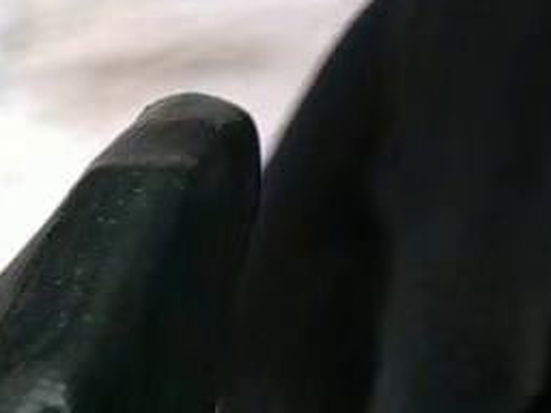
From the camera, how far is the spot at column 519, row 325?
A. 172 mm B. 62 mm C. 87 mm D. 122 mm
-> C
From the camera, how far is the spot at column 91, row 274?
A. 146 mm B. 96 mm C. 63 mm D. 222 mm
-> C
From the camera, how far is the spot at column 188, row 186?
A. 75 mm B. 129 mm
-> A
